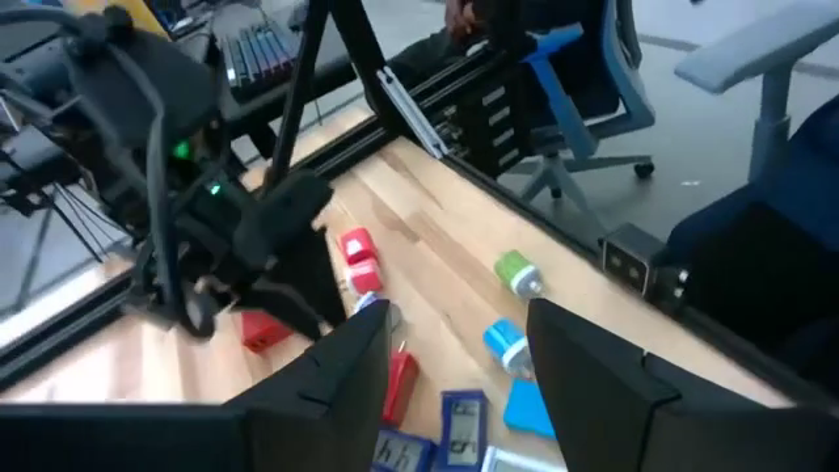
required lateral move for the red block seen at <357, 241>: left
forward reach from the gripper tips to the red block seen at <357, 241>: 35.4 cm
lateral correction for the red charger seen at <403, 362>: left by 2.8 cm
